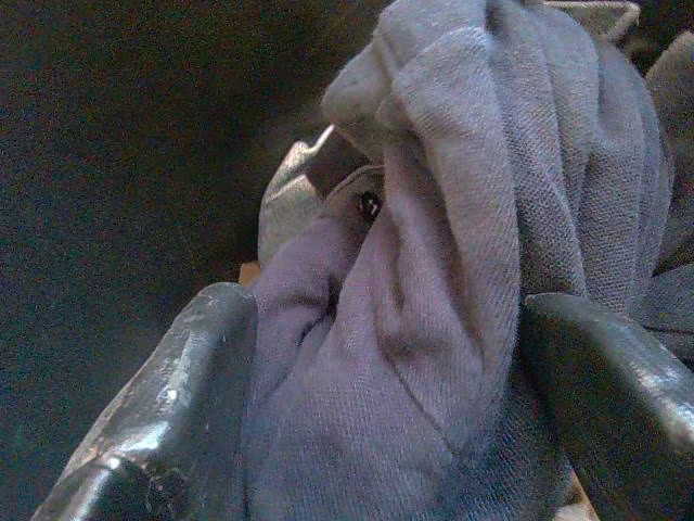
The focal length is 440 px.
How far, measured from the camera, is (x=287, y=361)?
11.1 cm

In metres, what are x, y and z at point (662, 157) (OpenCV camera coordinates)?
(0.089, -0.028, 0.124)

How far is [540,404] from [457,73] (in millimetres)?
71

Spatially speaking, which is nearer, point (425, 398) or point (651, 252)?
point (425, 398)

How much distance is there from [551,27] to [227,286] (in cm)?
10.5

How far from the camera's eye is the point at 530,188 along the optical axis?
0.09m

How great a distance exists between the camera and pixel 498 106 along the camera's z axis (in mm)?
91

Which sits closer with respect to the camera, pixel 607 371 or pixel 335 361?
pixel 607 371

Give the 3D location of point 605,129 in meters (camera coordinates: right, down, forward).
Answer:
(0.063, -0.031, 0.108)

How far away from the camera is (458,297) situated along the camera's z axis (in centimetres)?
8.7

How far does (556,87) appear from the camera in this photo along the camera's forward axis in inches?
4.08

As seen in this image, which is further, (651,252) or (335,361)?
(651,252)

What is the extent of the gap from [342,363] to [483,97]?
0.06m

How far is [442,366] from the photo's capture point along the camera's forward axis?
83 millimetres

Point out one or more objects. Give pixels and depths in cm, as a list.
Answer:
- grey-blue garment (466, 239): 8.6 cm

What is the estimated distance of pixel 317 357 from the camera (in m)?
0.10

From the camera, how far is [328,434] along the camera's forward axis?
0.08 meters
